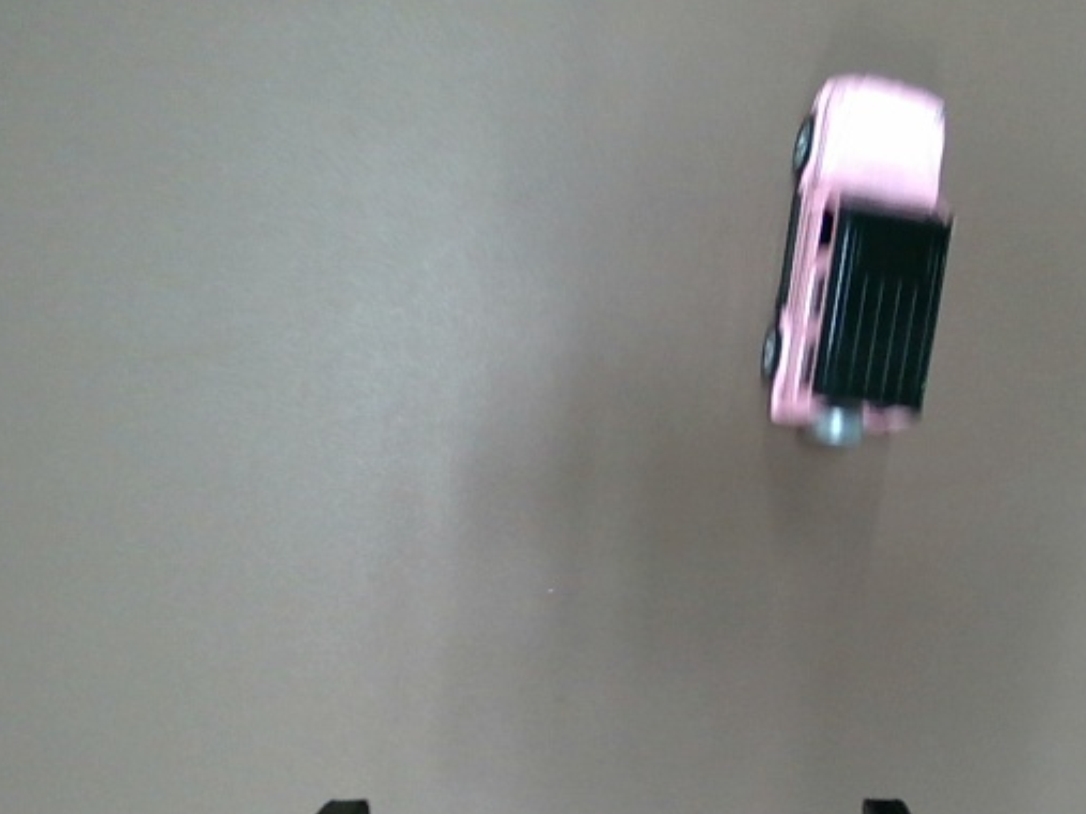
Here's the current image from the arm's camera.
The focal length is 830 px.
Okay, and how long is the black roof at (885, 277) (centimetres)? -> Roughly 6cm at its longest.
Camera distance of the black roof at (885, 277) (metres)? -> 0.28m, roughly.
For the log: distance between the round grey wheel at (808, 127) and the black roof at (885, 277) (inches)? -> They're about 3in apart.
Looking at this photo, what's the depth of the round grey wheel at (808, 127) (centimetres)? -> Looks like 31cm.
